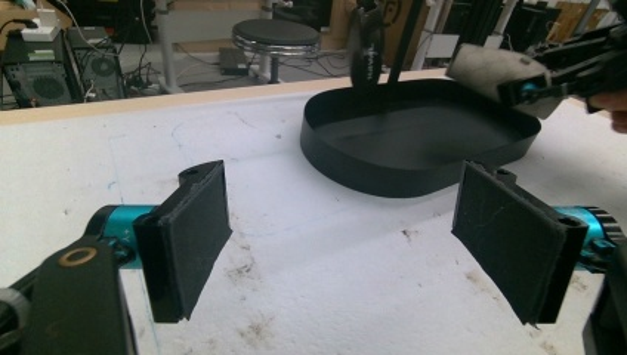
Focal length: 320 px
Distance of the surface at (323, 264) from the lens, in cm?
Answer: 19.9 centimetres.
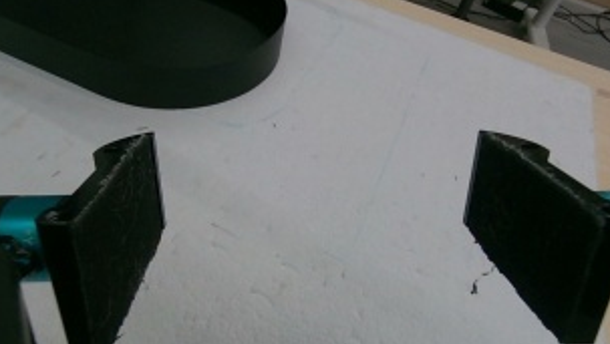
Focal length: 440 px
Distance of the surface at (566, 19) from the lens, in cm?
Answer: 204.2 centimetres.
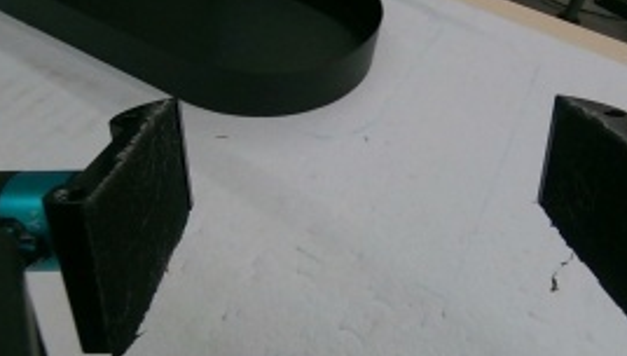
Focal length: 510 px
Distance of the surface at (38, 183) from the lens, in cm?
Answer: 8.4 centimetres.
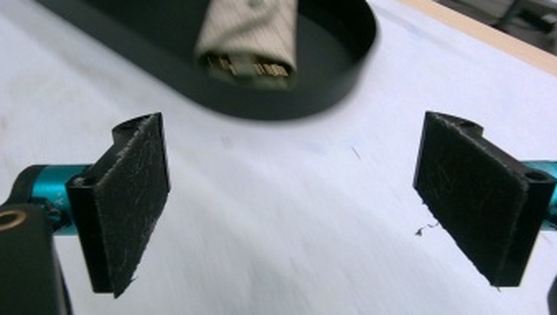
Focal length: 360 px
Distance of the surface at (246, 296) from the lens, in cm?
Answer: 15.7 centimetres.
